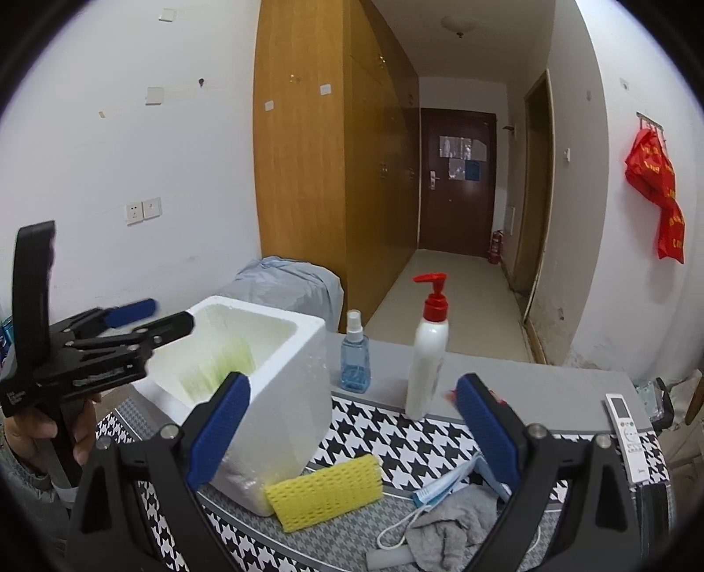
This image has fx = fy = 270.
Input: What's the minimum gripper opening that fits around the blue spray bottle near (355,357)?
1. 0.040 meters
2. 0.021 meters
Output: 1
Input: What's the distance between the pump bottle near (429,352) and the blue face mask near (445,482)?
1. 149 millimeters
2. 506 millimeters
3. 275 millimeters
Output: 1
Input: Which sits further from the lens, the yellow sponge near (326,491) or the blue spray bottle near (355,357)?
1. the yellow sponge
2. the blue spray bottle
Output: 2
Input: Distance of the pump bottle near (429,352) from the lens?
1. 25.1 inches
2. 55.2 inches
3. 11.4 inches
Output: 3
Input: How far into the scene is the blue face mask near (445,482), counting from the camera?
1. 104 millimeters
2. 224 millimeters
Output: 2
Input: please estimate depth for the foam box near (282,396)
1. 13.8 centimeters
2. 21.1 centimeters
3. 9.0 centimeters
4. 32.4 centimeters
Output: 2
